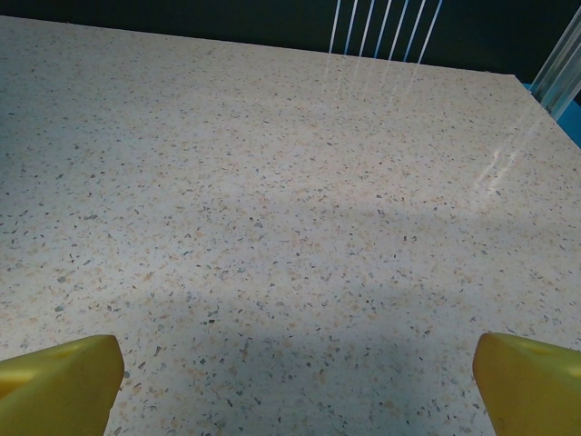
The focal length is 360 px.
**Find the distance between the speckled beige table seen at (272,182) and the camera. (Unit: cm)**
From where the picture was taken, the speckled beige table seen at (272,182) is about 25.2 cm away.

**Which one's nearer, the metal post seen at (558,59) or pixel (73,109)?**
In the comparison between the metal post seen at (558,59) and pixel (73,109), the closer to the camera is pixel (73,109).

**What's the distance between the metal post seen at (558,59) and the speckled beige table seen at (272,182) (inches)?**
The metal post seen at (558,59) and the speckled beige table seen at (272,182) sit about 15.6 in from each other.

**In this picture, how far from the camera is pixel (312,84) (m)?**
Seen from the camera, pixel (312,84) lies at a depth of 0.357 m.

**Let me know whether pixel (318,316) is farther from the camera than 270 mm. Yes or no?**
No

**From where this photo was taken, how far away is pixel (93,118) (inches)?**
Pixel (93,118) is at a depth of 11.0 in.

